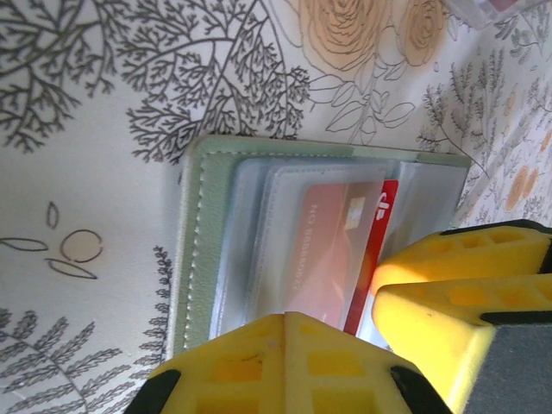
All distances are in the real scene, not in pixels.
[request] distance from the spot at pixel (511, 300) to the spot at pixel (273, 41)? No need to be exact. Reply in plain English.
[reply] Measured point to point, the spot at pixel (511, 300) and the spot at pixel (273, 41) are 10 cm apart.
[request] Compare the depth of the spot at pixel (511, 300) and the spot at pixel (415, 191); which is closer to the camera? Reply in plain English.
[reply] In this photo, of the spot at pixel (511, 300) and the spot at pixel (415, 191), the one closer to the camera is the spot at pixel (511, 300).
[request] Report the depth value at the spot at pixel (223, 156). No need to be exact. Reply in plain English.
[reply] Along the camera's viewing axis, the spot at pixel (223, 156) is 8 cm out.
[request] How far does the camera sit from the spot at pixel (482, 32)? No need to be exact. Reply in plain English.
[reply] From the lens, the spot at pixel (482, 32) is about 15 cm away.
